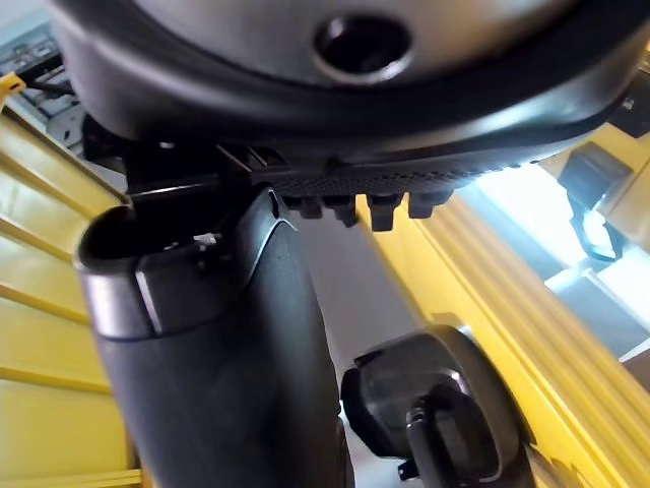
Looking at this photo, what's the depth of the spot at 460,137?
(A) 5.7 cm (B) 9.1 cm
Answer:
(A) 5.7 cm
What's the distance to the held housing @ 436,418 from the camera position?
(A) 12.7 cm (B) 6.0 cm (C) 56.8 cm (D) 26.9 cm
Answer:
(D) 26.9 cm
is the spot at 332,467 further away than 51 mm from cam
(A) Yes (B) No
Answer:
(A) Yes
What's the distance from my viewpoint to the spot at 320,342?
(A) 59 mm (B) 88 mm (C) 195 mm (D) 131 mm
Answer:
(B) 88 mm
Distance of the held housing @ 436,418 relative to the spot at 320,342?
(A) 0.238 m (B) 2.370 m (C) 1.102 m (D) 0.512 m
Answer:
(A) 0.238 m
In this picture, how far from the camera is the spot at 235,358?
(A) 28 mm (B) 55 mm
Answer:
(B) 55 mm
